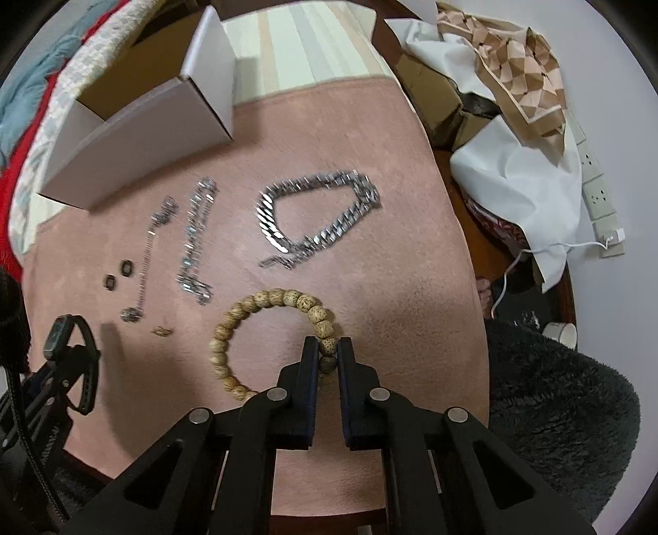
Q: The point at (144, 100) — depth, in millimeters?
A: ~86 mm.
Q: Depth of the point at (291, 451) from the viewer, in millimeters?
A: ~137 mm.
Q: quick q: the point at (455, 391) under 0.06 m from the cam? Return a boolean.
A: False
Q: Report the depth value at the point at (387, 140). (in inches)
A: ~5.9 in.
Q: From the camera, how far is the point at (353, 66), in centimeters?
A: ~15.6 cm.
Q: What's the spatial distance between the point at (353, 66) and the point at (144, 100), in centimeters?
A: ~16.3 cm.
